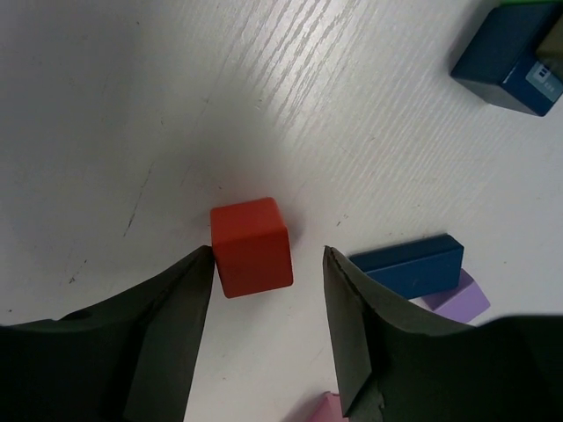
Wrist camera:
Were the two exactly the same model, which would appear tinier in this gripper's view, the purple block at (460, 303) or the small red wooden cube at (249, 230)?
the purple block
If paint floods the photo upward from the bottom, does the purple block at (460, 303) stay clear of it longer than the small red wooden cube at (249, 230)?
no
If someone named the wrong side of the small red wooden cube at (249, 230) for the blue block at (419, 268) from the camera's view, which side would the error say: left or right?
left
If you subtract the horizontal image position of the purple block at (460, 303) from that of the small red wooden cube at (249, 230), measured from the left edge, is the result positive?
no
